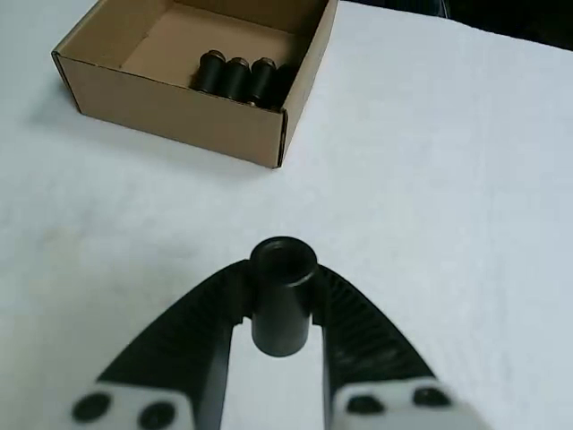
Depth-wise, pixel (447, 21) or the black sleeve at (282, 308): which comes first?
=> The black sleeve at (282, 308)
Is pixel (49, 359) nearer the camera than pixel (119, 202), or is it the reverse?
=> Pixel (49, 359)
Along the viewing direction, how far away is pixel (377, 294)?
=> About 239 millimetres
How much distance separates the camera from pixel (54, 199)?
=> About 250 millimetres
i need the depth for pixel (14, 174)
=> About 256 millimetres
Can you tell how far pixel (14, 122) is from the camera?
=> About 279 millimetres
